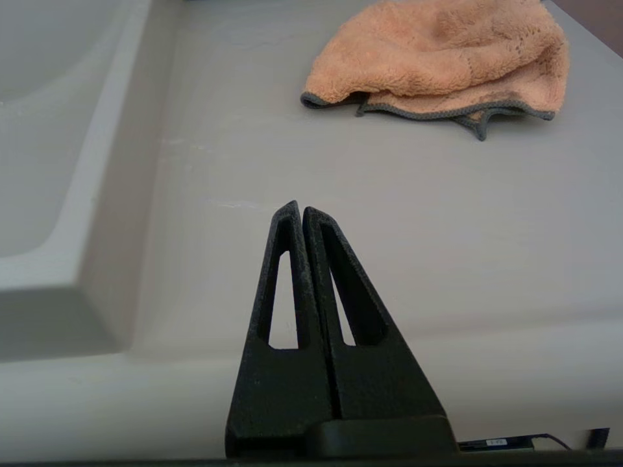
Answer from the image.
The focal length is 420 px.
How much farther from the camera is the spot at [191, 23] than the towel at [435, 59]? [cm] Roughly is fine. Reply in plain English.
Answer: Measured from the camera, the spot at [191, 23] sits behind the towel at [435, 59] by 9 cm.
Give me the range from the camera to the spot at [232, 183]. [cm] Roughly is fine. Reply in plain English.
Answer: The spot at [232, 183] is at a depth of 25 cm.
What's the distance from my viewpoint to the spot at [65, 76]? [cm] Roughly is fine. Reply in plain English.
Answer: The depth of the spot at [65, 76] is 36 cm.
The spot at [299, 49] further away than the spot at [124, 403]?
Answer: Yes.
